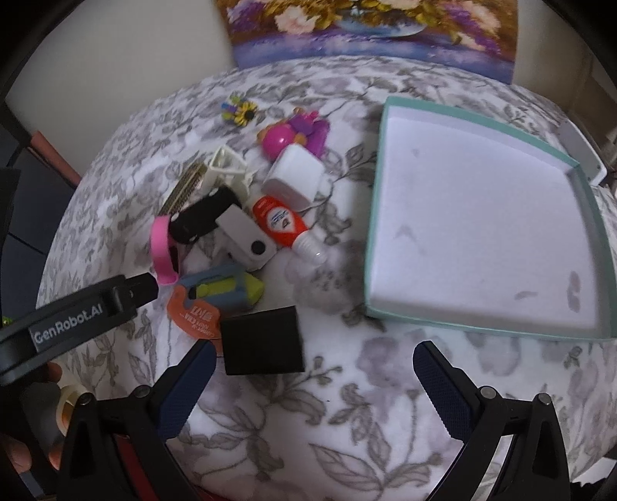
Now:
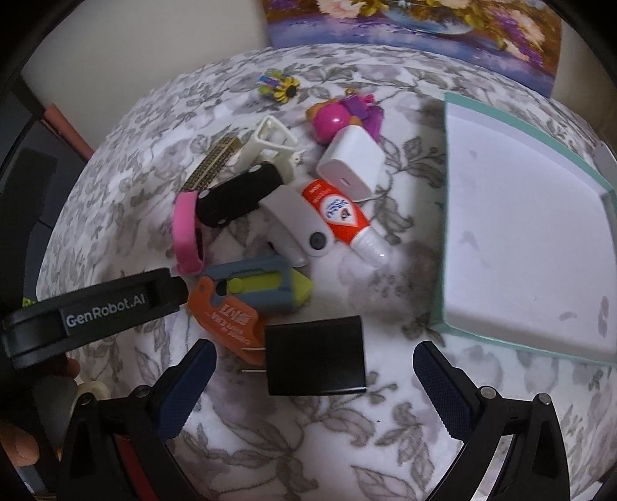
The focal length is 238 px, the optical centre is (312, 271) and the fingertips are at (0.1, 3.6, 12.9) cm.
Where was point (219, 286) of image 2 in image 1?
[190, 292]
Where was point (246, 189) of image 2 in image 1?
[206, 210]
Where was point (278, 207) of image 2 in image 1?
[227, 224]
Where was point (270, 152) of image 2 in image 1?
[227, 176]
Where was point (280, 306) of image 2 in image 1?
[237, 305]
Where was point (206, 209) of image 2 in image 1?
[178, 230]
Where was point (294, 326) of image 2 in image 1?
[242, 316]
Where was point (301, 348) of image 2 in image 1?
[247, 334]
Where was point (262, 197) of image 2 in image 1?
[217, 216]
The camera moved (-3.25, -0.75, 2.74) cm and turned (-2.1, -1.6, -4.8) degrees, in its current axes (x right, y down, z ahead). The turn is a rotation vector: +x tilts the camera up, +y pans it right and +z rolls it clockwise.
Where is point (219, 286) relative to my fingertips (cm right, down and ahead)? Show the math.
In image 1: (190, 292)
Lens distortion: too large to triangulate
Depth by eye: about 14.9 cm
Right of the camera: about -6.2 cm
Down from the camera: about 1.0 cm
From the fingertips = (right, down, depth) - fingertips = (-6.2, 1.0, 14.9) - (0.1, 3.6, 12.9) = (-6.3, -2.6, 2.0) cm
Between the fingers? no
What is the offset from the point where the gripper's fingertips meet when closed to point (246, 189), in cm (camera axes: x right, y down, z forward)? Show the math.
In image 1: (206, 210)
Lens distortion: too large to triangulate
Depth by eye: about 16.4 cm
Right of the camera: about -4.9 cm
Down from the camera: about -6.1 cm
From the fingertips = (right, down, depth) - fingertips = (-4.9, -6.1, 16.4) - (0.1, 3.6, 12.9) = (-5.0, -9.7, 3.5) cm
Between the fingers? no
